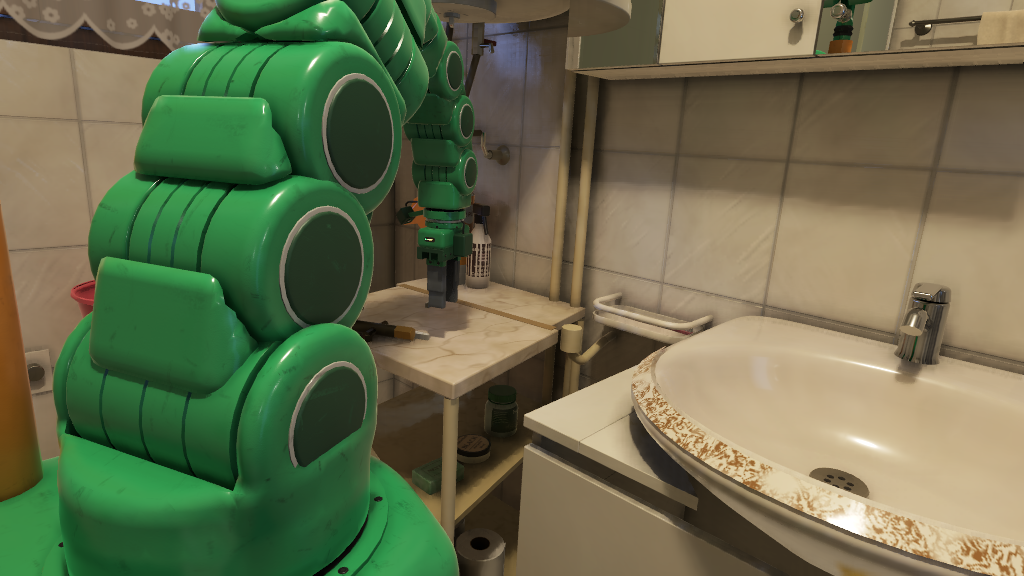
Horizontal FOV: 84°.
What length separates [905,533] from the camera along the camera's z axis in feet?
1.415

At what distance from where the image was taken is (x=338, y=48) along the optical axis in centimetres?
31.2

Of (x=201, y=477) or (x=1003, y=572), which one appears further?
(x=1003, y=572)

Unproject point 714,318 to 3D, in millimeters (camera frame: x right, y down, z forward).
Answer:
(379, 57, 1075)

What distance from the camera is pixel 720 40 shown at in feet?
2.790

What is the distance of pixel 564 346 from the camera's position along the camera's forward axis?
1090mm

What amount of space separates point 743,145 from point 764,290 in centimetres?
25.4

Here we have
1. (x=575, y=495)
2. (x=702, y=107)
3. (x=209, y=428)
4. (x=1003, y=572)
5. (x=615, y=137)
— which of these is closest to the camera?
(x=209, y=428)

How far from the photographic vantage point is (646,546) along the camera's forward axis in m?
0.631

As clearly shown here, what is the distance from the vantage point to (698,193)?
1063mm

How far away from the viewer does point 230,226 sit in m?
0.281

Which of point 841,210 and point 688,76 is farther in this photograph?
point 688,76

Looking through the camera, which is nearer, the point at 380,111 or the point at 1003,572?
the point at 380,111

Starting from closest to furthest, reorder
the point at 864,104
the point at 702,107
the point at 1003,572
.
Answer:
the point at 1003,572
the point at 864,104
the point at 702,107

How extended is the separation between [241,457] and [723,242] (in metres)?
0.938

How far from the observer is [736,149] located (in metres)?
1.004

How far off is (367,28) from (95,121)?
3.669 ft

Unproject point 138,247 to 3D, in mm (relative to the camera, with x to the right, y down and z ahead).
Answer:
(-195, -21, 300)

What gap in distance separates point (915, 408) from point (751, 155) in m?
0.467

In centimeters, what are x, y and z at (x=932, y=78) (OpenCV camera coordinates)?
(58.8, -29.3, 80.5)

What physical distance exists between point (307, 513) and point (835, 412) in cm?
74.4

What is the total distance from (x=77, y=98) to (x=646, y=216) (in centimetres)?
114.5

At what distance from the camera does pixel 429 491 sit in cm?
99.1
